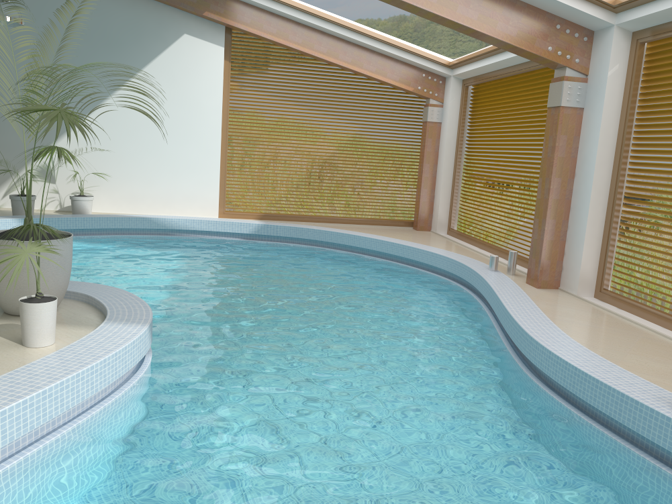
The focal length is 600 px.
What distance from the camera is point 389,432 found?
3.83 m

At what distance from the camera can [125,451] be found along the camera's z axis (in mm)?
3379

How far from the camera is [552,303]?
6.62m

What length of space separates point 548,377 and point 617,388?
95 cm

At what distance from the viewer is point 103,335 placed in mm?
4270

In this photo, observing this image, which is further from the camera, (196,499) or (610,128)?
(610,128)

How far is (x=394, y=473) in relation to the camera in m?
3.34

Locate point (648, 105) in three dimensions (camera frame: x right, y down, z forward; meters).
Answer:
(3.45, -1.62, 6.58)

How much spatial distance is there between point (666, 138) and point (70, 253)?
600cm

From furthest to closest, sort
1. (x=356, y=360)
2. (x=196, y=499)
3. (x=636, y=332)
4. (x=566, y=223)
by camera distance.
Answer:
(x=566, y=223) → (x=636, y=332) → (x=356, y=360) → (x=196, y=499)

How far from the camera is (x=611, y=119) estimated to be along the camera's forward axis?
21.9 ft

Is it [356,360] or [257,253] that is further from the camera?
[257,253]

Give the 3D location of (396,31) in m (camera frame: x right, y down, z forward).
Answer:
(1.78, -6.49, 17.50)

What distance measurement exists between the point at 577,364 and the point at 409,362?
4.58ft

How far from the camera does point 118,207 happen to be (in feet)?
37.5

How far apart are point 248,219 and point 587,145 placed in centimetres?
684

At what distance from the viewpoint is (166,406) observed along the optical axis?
3980 millimetres

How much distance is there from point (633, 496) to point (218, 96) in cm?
996

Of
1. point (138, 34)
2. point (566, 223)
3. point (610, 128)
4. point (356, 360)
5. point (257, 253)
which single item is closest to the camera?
point (356, 360)

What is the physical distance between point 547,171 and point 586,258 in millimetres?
1134

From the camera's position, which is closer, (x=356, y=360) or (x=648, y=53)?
(x=356, y=360)

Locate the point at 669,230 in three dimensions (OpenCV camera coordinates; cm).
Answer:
(752, -48, 1342)

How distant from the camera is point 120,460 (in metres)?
3.28
